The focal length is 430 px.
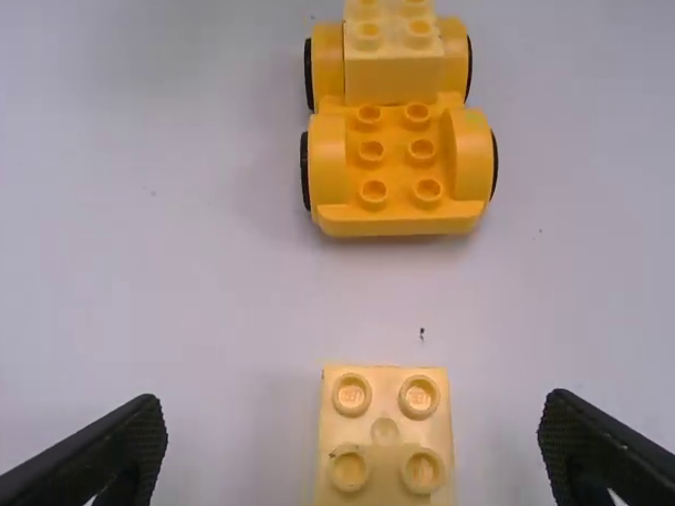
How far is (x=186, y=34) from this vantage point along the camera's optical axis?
0.208 m

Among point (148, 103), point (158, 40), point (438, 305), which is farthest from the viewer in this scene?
point (158, 40)

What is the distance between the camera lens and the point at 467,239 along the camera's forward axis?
0.147 meters

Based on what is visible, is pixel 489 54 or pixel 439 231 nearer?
pixel 439 231

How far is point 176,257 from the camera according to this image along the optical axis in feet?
0.488

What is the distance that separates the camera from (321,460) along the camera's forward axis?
0.099m

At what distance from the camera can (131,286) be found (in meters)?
0.144

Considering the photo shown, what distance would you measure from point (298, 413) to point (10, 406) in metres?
0.084

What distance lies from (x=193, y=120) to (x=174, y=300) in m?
0.081

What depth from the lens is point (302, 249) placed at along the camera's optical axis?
0.148 metres

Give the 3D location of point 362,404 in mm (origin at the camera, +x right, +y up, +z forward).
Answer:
(6, -36, 103)

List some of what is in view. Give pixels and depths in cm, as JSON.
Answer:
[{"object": "loose pale yellow four-bump block", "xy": [385, 461], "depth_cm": 9.8}]

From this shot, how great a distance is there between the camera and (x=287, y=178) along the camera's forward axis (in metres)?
0.163

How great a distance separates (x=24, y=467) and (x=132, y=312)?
8.0cm

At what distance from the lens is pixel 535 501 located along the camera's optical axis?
109mm

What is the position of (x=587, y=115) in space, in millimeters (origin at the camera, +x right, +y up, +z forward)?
(102, 56, 174)

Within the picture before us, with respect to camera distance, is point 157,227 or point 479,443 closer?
point 479,443

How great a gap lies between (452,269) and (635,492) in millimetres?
86
